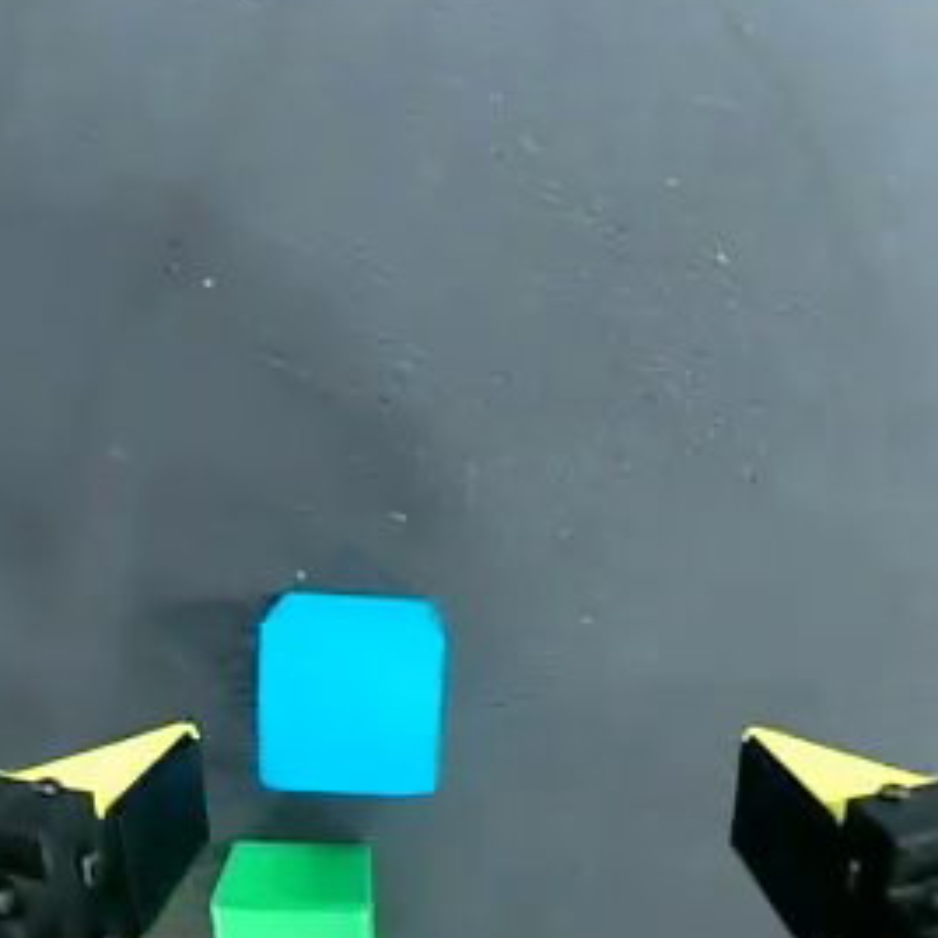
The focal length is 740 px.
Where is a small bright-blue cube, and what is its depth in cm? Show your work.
Pixel: (351, 666)
Endpoints: (256, 689), (441, 698)
Span in the image = sqrt((441 - 256)^2 + (698 - 689)^2) = 185 px
Physical span ≈ 3.1 cm
Distance = focal length * physical span / span in the image = 740 * 3.1 / 185 = 12.4 cm
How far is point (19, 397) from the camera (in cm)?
13.7
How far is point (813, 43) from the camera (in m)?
0.166
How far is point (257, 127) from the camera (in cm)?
14.6
